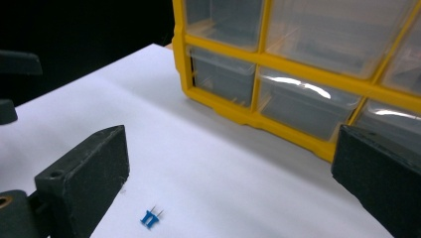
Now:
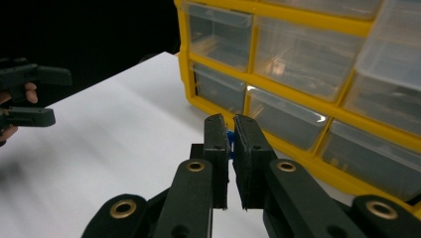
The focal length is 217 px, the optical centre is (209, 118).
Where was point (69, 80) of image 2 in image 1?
[38, 69]
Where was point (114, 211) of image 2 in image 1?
on the gripper
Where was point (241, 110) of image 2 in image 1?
[248, 100]
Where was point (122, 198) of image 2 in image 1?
on the gripper
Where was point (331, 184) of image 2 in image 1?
hidden
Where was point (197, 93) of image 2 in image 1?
[194, 84]
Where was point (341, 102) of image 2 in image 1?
[379, 78]
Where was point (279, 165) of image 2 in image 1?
on the gripper
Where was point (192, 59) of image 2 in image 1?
[188, 42]
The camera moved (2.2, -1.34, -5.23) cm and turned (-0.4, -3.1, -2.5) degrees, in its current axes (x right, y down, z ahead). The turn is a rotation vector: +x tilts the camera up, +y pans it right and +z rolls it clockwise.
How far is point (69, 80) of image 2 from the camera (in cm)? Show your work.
Match in image 1: (38, 69)
Lens distortion: small
With the camera's turn undone = (38, 69) rotated by (0.4, 3.1, 2.5) degrees = (58, 62)
Shift in y = 62 - 80 = -18 px
Pixels from centre = 62 - 118 = -56 px
Depth = (focal length · move down - pixels from centre · move ahead) / shift = (217 · (-1.34) - (-56) · (-5.23)) / (-18) = (-290.78 - 292.88) / (-18) = -583.66 / (-18) = 32.4 cm
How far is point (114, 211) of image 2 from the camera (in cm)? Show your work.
Match in image 1: it moves with the camera, so can't triangulate
Depth by eye ≈ 5.5 cm
